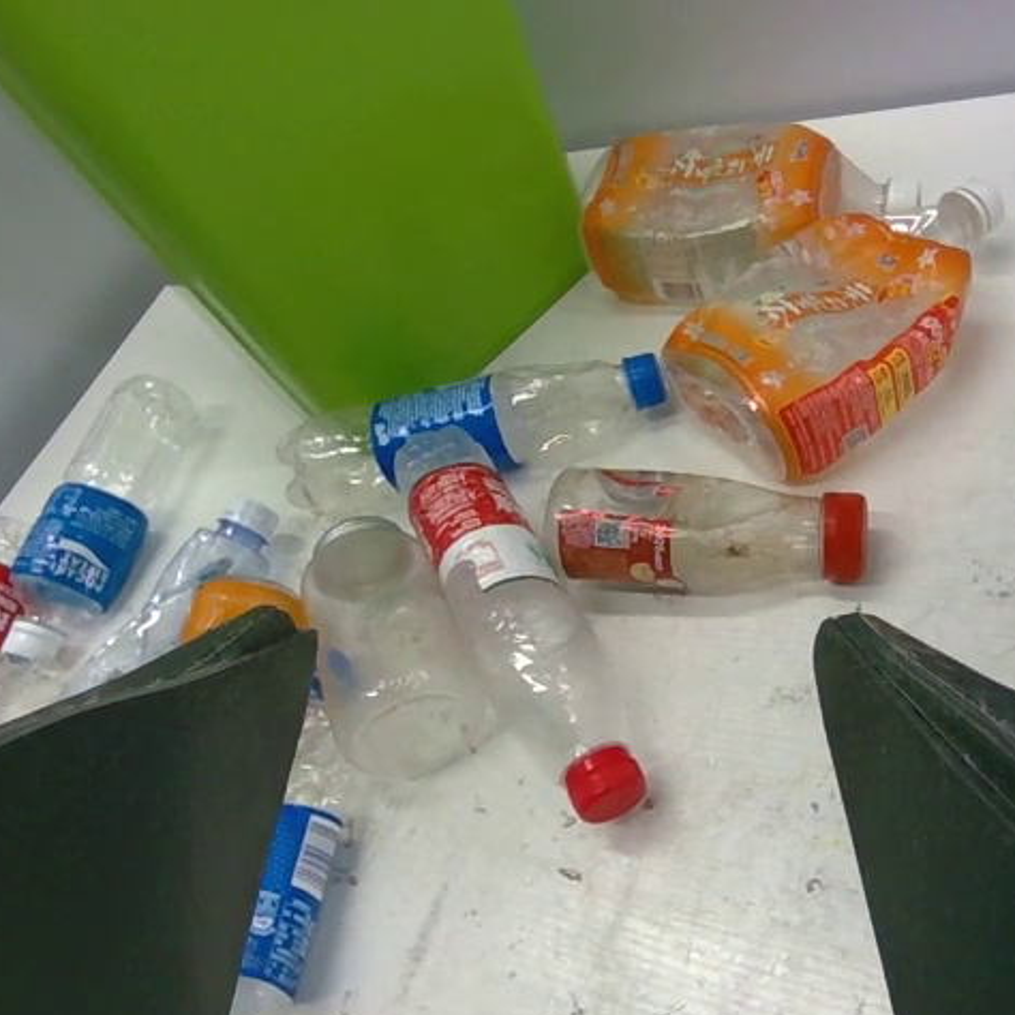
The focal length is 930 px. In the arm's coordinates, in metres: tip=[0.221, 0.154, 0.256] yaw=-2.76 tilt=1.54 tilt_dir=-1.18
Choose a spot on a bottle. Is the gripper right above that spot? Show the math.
Bottle: pixel (525, 626)
Spot straight below the gripper: (826, 971)
Offset right in the image ≈ -0.101 m
Offset up in the image ≈ 0.138 m
Image right, in the arm's axes = (cos(yaw), sin(yaw)) = (cos(-2.76), sin(-2.76)) = (-0.928, -0.372)
Image up, in the arm's axes = (-sin(yaw), cos(yaw)) = (0.372, -0.928)
Move = offset right × image right + offset up × image up = -0.101 × (-0.928, -0.372) + 0.138 × (0.372, -0.928) = (0.145, -0.090) m
Goal = tip + move = (0.221, 0.154) + (0.145, -0.090) = (0.366, 0.064) m
Distance to move = √(0.145² + (-0.090)²) = 0.171 m
Lined up (within 0.02 m)? 0.171 ≥ 0.02, so no
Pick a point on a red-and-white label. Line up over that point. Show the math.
Red-and-white label: pixel (461, 502)
Spot straight below the gripper: (826, 971)
Offset right in the image ≈ -0.131 m
Offset up in the image ≈ 0.208 m
Image right, in the arm's axes = (cos(yaw), sin(yaw)) = (cos(-2.76), sin(-2.76)) = (-0.928, -0.372)
Image up, in the arm's axes = (-sin(yaw), cos(yaw)) = (0.372, -0.928)
Move = offset right × image right + offset up × image up = -0.131 × (-0.928, -0.372) + 0.208 × (0.372, -0.928) = (0.199, -0.144) m
Goal = tip + move = (0.221, 0.154) + (0.199, -0.144) = (0.420, 0.010) m
Distance to move = √(0.199² + (-0.144)²) = 0.246 m
Lined up before moving (within 0.02 m)? 0.246 ≥ 0.02, so no
